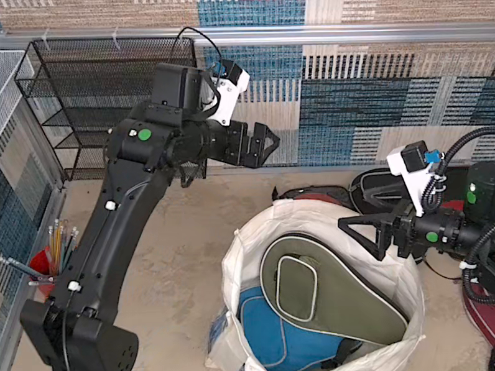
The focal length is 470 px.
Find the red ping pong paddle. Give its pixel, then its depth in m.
(308, 196), 1.152 m
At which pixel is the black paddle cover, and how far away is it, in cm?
(377, 191), 72.2 cm
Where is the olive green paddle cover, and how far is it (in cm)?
(309, 287), 83.2 cm
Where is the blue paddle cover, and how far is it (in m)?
(286, 350), 0.879 m
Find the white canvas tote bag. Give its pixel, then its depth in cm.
(357, 245), 65.5 cm
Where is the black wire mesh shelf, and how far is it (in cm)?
(85, 86), 107.5 cm
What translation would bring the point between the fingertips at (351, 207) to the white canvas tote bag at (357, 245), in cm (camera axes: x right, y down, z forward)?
-0.1, 5.4, -4.9
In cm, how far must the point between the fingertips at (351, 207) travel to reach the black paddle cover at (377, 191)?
5.2
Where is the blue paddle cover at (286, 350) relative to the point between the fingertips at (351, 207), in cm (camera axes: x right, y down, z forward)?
-9.0, 26.3, 17.6
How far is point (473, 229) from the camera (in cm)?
59.9
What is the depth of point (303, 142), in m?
1.22
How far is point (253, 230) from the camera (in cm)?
77.4
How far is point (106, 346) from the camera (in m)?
0.49
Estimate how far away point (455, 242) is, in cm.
62.3
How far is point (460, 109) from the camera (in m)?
1.14
